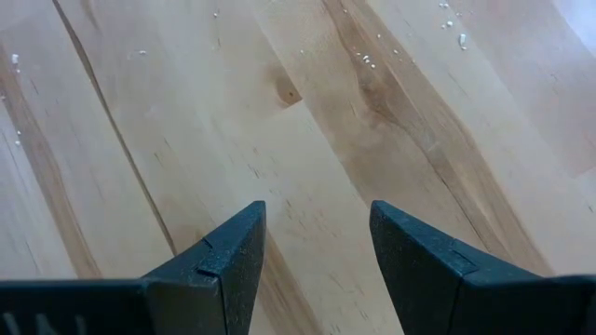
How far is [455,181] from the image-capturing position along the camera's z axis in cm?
13.8

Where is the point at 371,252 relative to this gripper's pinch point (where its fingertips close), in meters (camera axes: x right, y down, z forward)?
(0.023, 0.019, 0.026)

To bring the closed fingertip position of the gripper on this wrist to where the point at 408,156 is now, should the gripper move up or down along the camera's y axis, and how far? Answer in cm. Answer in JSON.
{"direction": "up", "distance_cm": 2.4}

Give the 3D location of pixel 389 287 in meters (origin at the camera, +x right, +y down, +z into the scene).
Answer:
(0.028, 0.037, 0.092)

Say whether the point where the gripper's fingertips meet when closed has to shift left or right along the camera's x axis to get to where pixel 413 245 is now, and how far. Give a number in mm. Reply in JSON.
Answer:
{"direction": "right", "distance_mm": 19}

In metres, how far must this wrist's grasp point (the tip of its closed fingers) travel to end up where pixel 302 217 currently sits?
0.03

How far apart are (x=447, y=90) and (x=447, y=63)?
0.045ft

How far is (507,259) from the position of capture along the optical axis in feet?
0.43

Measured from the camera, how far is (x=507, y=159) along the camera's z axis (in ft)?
0.46

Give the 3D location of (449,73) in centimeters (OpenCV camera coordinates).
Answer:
(7.4, -4.6, 14.5)

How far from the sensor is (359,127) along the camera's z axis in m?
0.14

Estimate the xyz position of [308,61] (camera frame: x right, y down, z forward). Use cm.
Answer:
(0.6, -5.2, 14.9)

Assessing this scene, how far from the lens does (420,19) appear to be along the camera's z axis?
150 millimetres

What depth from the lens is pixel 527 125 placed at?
0.461 feet

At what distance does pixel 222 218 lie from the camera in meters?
0.14

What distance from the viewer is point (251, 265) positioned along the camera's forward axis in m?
0.08

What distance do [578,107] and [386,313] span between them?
0.13m

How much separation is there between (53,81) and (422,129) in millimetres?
185

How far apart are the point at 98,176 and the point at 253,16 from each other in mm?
110

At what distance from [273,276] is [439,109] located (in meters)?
0.11

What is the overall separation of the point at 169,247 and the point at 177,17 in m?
0.12

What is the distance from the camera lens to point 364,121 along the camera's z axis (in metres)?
0.14
